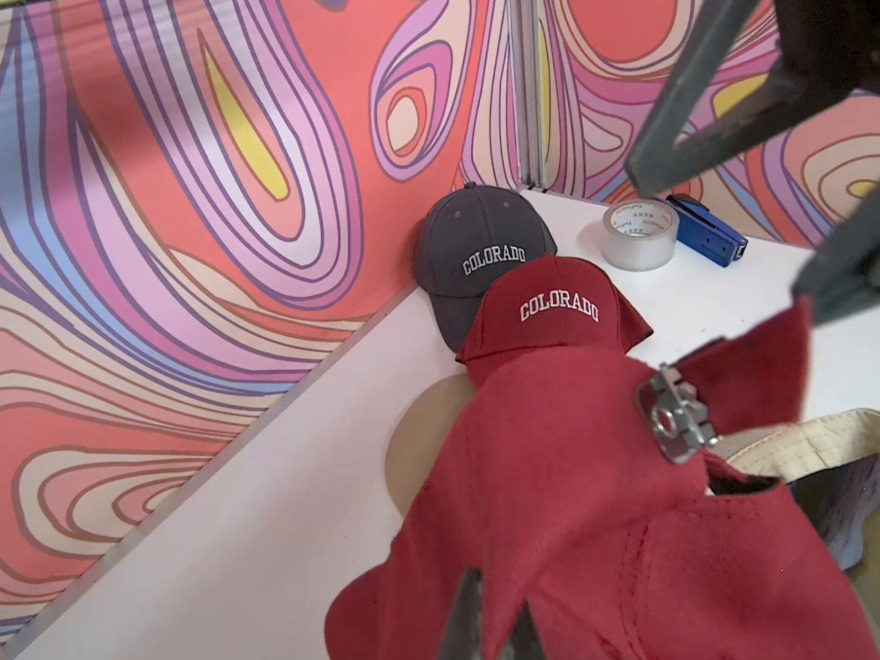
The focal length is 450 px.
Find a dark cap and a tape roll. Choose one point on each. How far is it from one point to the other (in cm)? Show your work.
Dark cap: pixel (484, 232), depth ≈ 55.2 cm
Tape roll: pixel (642, 223), depth ≈ 62.3 cm
Difference in the image plane ≈ 21.8 cm
Depth difference = 62.3 - 55.2 = 7.1 cm
Straight-line distance = √(difference in the image plane² + depth difference²) = √(21.8² + 7.1²) = 22.9 cm
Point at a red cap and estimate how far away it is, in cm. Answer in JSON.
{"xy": [557, 302], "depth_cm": 44.1}
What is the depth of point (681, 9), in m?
0.583
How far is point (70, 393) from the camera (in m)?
0.387
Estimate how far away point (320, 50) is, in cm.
48.1
